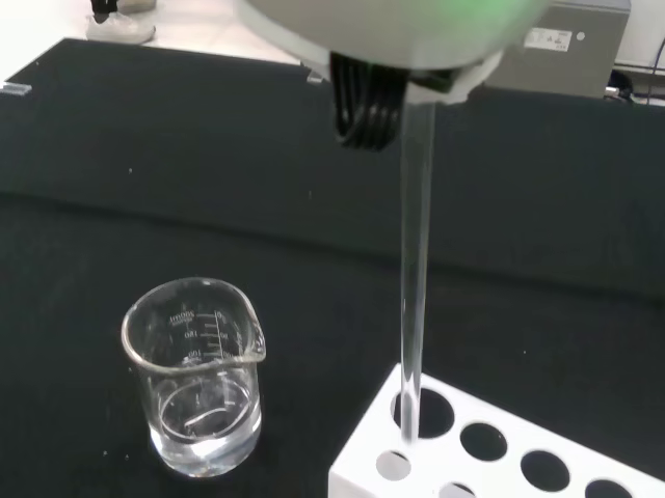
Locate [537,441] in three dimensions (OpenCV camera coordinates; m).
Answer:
(0.093, 0.088, 0.295)

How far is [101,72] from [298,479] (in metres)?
0.584

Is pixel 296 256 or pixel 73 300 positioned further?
pixel 296 256

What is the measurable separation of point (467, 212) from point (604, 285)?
5.17 inches

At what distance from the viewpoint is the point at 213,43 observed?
8.566 ft

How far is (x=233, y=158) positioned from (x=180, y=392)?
0.323m

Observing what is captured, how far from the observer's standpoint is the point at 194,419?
368 mm

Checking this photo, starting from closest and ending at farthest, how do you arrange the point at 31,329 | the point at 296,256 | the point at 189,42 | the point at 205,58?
1. the point at 31,329
2. the point at 296,256
3. the point at 205,58
4. the point at 189,42

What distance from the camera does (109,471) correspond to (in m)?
0.371

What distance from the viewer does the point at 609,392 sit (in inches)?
16.70

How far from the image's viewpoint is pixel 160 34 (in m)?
2.657

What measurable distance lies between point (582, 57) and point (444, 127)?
1.624m

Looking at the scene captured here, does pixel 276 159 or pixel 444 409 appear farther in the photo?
pixel 276 159

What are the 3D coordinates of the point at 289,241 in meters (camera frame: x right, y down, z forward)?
(-0.039, -0.007, 0.534)

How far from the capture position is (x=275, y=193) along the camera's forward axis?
0.586 metres

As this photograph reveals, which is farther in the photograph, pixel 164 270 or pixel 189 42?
pixel 189 42

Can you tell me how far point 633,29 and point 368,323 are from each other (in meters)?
2.260

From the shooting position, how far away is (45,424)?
1.292ft

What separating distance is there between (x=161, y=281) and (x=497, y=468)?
303mm

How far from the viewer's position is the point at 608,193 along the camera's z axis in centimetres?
59.9

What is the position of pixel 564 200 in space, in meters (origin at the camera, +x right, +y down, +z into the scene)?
(0.211, -0.046, 0.588)

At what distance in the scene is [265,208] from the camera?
56.8cm

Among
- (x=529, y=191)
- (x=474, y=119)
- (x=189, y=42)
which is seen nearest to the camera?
(x=529, y=191)
